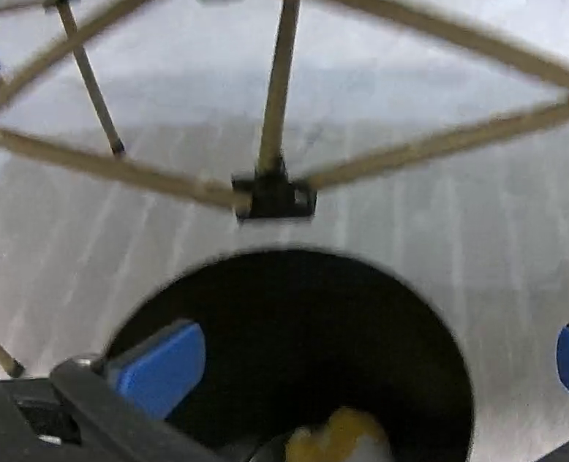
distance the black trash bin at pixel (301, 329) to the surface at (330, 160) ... 45.6 cm
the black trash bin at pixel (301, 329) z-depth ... 40.5 cm
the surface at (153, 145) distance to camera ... 92.1 cm
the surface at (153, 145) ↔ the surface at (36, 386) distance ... 87.1 cm
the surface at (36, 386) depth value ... 8.8 cm
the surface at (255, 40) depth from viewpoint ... 111.6 cm
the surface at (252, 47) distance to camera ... 109.9 cm
